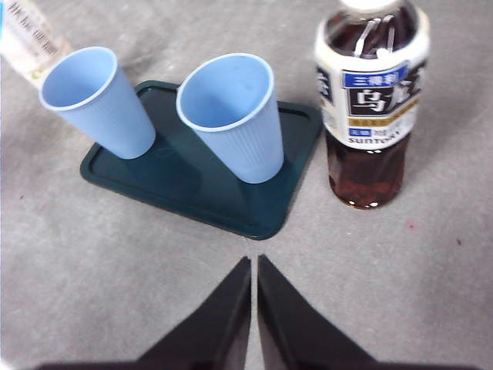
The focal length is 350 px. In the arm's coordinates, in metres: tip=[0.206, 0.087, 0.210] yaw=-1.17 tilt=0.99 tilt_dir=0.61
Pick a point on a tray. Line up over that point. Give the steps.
Tray: at (179, 177)
Going straight down, the gripper lands at: (323, 351)
Offset right in the picture ~ -0.140 m
Offset up in the picture ~ 0.177 m
Picture right, in the arm's axes = (cos(yaw), sin(yaw)) = (cos(-1.17), sin(-1.17)) = (0.390, -0.921)
Picture up, in the arm's axes = (-sin(yaw), cos(yaw)) = (0.921, 0.390)
Move = offset right * picture right + offset up * picture up = -0.140 * (0.390, -0.921) + 0.177 * (0.921, 0.390) = (0.108, 0.198) m
New position = tip + move = (0.206, 0.087) + (0.108, 0.198) = (0.314, 0.285) m
Distance to move = sqrt(0.108**2 + 0.198**2) = 0.226 m
Already lined up (within 0.02 m)? 0.226 >= 0.02, so no
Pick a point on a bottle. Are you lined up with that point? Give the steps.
Bottle: at (372, 46)
Going straight down, the gripper lands at: (323, 351)
Offset right in the picture ~ 0.060 m
Offset up in the picture ~ 0.115 m
Picture right, in the arm's axes = (cos(yaw), sin(yaw)) = (cos(-1.17), sin(-1.17)) = (0.390, -0.921)
Picture up, in the arm's axes = (-sin(yaw), cos(yaw)) = (0.921, 0.390)
Move = offset right * picture right + offset up * picture up = 0.060 * (0.390, -0.921) + 0.115 * (0.921, 0.390) = (0.129, -0.010) m
New position = tip + move = (0.206, 0.087) + (0.129, -0.010) = (0.335, 0.077) m
Distance to move = sqrt(0.129**2 + (-0.010)**2) = 0.129 m
Lined up (within 0.02 m)? 0.129 >= 0.02, so no
